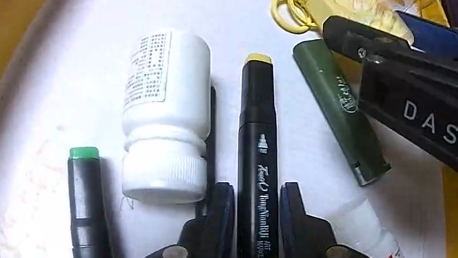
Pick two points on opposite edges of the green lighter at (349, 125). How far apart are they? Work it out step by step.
Real size ≈ 7.8 cm
Opposite edges: (306, 41), (377, 179)
Size in the image = √((377 − 306)² + (179 − 41)²) = 155 px
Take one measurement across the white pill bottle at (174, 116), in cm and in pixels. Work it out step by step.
Real size ≈ 3.1 cm
Opposite edges: (122, 115), (210, 118)
Size in the image = √((210 − 122)² + (118 − 115)²) = 88 px
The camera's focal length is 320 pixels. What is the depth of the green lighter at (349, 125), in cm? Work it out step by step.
Depth = focal length × real size / size in the image = 320 × 7.8 / 155 = 16.1 cm
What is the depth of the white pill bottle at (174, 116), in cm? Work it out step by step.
Depth = focal length × real size / size in the image = 320 × 3.1 / 88 = 11.3 cm
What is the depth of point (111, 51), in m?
0.136
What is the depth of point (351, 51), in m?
0.141
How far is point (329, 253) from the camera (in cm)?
7.9
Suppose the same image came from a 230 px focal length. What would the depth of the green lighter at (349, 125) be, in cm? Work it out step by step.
Depth = focal length × real size / size in the image = 230 × 7.8 / 155 = 11.6 cm
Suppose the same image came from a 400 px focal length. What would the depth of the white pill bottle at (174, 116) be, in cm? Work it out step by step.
Depth = focal length × real size / size in the image = 400 × 3.1 / 88 = 14.1 cm
